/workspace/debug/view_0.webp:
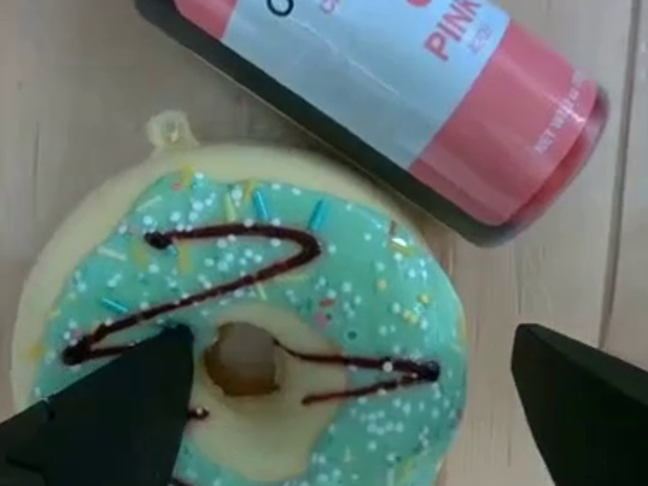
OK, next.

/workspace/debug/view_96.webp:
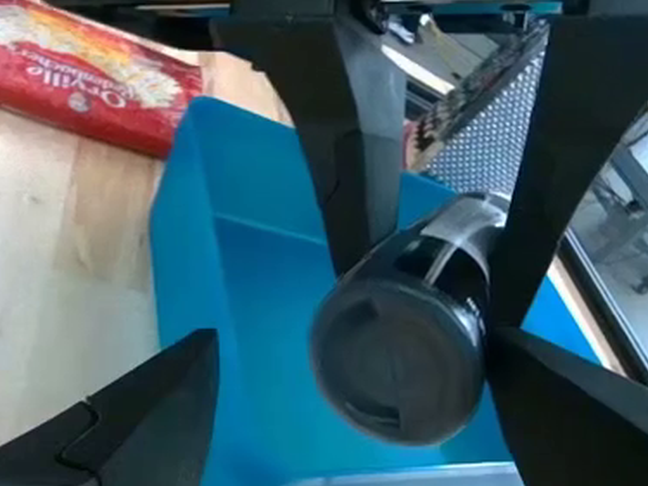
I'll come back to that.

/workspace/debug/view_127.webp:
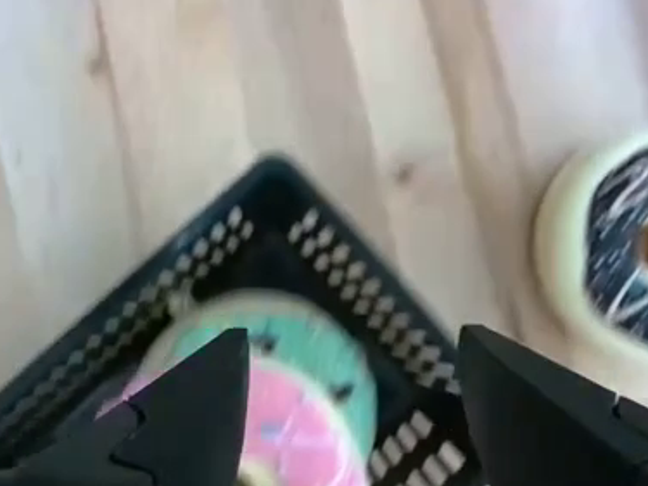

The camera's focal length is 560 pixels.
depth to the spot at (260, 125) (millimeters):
208
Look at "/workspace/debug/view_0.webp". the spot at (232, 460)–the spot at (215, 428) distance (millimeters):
6
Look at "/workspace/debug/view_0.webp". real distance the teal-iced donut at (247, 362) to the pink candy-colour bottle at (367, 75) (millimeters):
53
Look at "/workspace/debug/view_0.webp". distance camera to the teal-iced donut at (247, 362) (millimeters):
101
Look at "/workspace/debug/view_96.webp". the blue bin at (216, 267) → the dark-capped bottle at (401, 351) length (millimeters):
107
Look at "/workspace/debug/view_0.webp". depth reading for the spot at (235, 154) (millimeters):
92
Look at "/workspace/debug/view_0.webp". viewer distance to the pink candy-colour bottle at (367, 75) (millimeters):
84
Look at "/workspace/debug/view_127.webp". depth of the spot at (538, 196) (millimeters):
216
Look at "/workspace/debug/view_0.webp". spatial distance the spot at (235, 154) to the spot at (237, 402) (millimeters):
43
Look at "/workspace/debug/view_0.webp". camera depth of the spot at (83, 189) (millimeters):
114
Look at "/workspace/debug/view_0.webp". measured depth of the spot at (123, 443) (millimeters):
74
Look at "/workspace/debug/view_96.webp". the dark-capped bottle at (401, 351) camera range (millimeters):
102
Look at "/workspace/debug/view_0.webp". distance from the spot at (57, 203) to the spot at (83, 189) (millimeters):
6
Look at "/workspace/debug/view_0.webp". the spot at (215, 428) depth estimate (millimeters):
96
